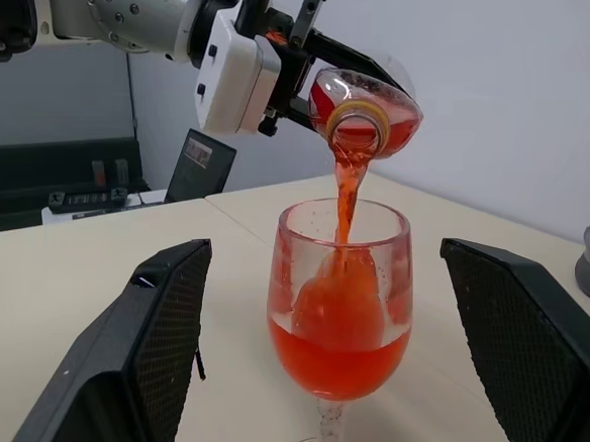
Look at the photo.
pixel of the drink	(341,340)
